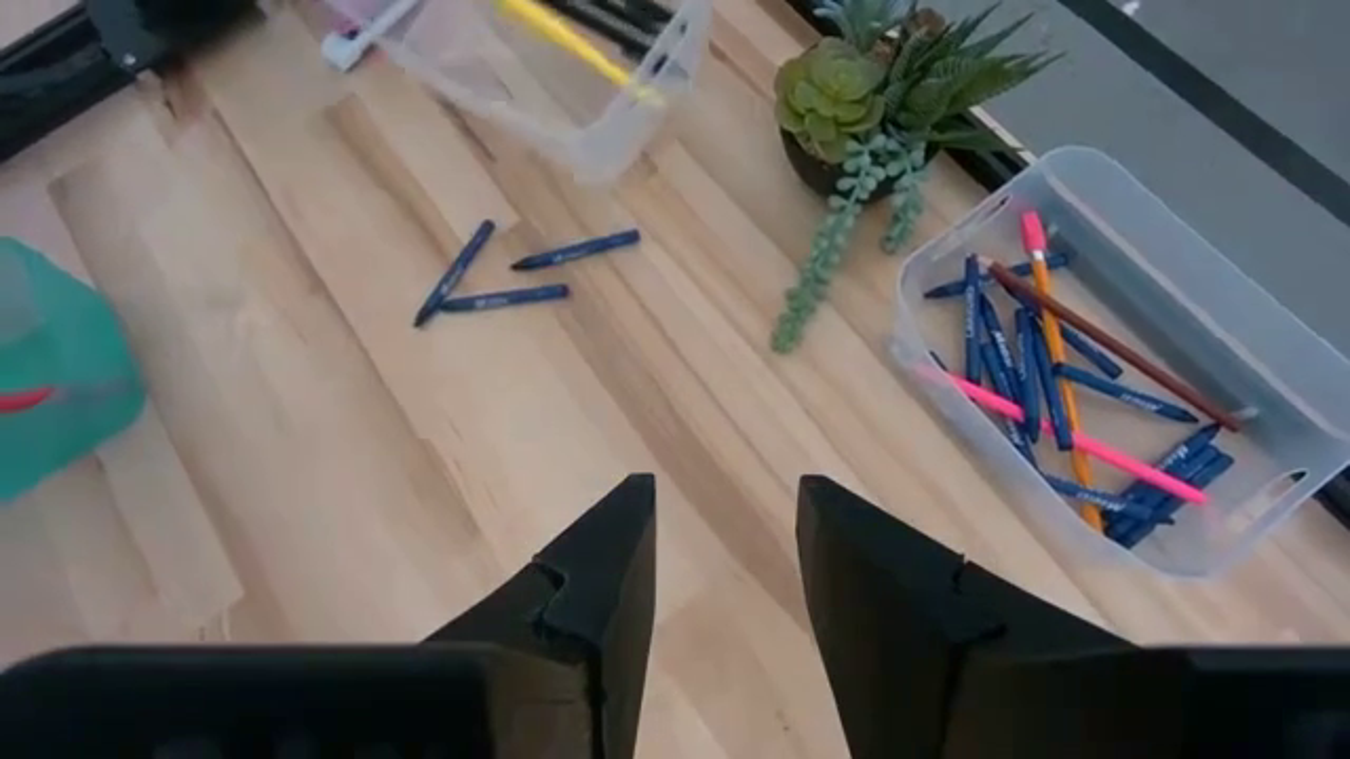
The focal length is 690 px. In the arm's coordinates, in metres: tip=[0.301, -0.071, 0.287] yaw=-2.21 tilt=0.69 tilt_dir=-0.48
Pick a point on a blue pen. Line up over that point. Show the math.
Blue pen: pixel (583, 249)
Going straight down, the gripper lands at: (754, 581)
Offset right in the picture: about -0.105 m
Offset up in the picture: about 0.211 m
Picture right, in the arm's axes = (cos(yaw), sin(yaw)) = (cos(-2.21), sin(-2.21)) = (-0.597, -0.803)
Picture up, in the arm's axes = (-sin(yaw), cos(yaw)) = (0.803, -0.597)
Move = offset right * picture right + offset up * picture up = -0.105 * (-0.597, -0.803) + 0.211 * (0.803, -0.597) = (0.232, -0.042) m
Goal = tip + move = (0.301, -0.071) + (0.232, -0.042) = (0.533, -0.113) m
Length of the move = sqrt(0.232^2 + (-0.042)^2) = 0.236 m
Lined up before the move (within 0.02 m)? 0.236 >= 0.02, so no
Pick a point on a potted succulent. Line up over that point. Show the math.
Potted succulent: pixel (874, 93)
Going straight down, the gripper lands at: (754, 581)
Offset right in the picture: about 0.078 m
Offset up in the picture: about 0.264 m
Picture right, in the arm's axes = (cos(yaw), sin(yaw)) = (cos(-2.21), sin(-2.21)) = (-0.597, -0.803)
Picture up, in the arm's axes = (-sin(yaw), cos(yaw)) = (0.803, -0.597)
Move = offset right * picture right + offset up * picture up = 0.078 * (-0.597, -0.803) + 0.264 * (0.803, -0.597) = (0.165, -0.220) m
Goal = tip + move = (0.301, -0.071) + (0.165, -0.220) = (0.466, -0.291) m
Length of the move = sqrt(0.165^2 + (-0.220)^2) = 0.275 m
Lined up before the move (within 0.02 m)? 0.275 >= 0.02, so no
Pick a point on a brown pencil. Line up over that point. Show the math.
Brown pencil: pixel (1000, 273)
Going straight down, the gripper lands at: (754, 581)
Offset right in the picture: about 0.151 m
Offset up in the picture: about 0.174 m
Picture right, in the arm's axes = (cos(yaw), sin(yaw)) = (cos(-2.21), sin(-2.21)) = (-0.597, -0.803)
Picture up, in the arm's axes = (-sin(yaw), cos(yaw)) = (0.803, -0.597)
Move = offset right * picture right + offset up * picture up = 0.151 * (-0.597, -0.803) + 0.174 * (0.803, -0.597) = (0.050, -0.225) m
Goal = tip + move = (0.301, -0.071) + (0.050, -0.225) = (0.351, -0.296) m
Length of the move = sqrt(0.050^2 + (-0.225)^2) = 0.230 m
Lined up before the move (within 0.02 m)? 0.230 >= 0.02, so no
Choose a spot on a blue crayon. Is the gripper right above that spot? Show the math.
Blue crayon: pixel (1135, 399)
Going straight down, the gripper lands at: (754, 581)
Offset right in the picture: about 0.221 m
Offset up in the picture: about 0.100 m
Picture right, in the arm's axes = (cos(yaw), sin(yaw)) = (cos(-2.21), sin(-2.21)) = (-0.597, -0.803)
Picture up, in the arm's axes = (-sin(yaw), cos(yaw)) = (0.803, -0.597)
Move = offset right * picture right + offset up * picture up = 0.221 * (-0.597, -0.803) + 0.100 * (0.803, -0.597) = (-0.052, -0.237) m
Goal = tip + move = (0.301, -0.071) + (-0.052, -0.237) = (0.249, -0.308) m
Length of the move = sqrt((-0.052)^2 + (-0.237)^2) = 0.243 m
Lined up (within 0.02 m)? 0.243 >= 0.02, so no
